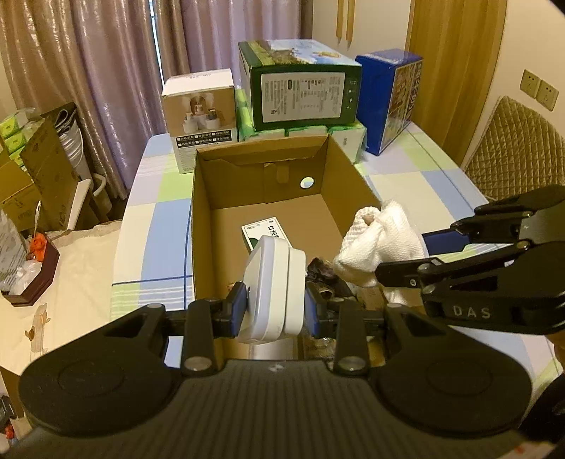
Operator: Where along the depth axis is the point at x=406, y=144, counting from the camera, in inches? Answer in JSON.
Robot: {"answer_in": 25}
Operator: Of the point at x=361, y=131 and the point at x=231, y=156, which sits deeper in the scene? Answer in JSON.
Robot: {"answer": "point at x=361, y=131"}
Operator: Please report the distance between the lens and the point at x=374, y=332. [inches] Answer in JSON.
Robot: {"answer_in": 4}
